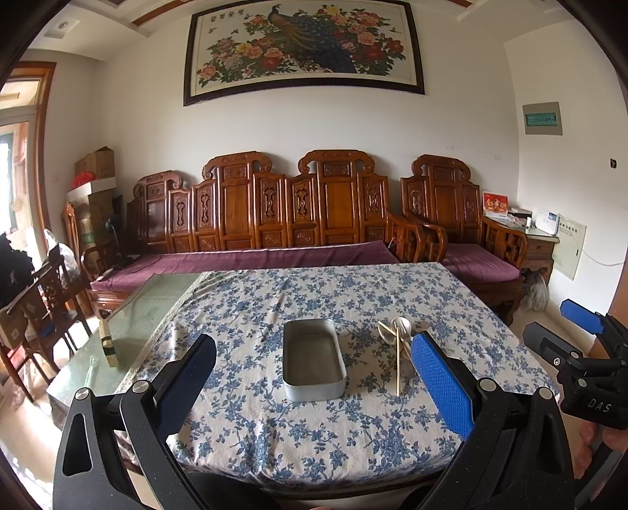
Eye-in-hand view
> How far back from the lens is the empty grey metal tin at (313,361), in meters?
0.519 meters
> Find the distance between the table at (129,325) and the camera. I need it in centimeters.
61.9 centimeters
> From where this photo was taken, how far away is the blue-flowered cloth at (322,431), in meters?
0.351 meters
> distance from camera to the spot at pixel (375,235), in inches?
63.0 inches
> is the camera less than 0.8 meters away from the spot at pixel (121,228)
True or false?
false
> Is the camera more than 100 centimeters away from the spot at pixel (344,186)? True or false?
true
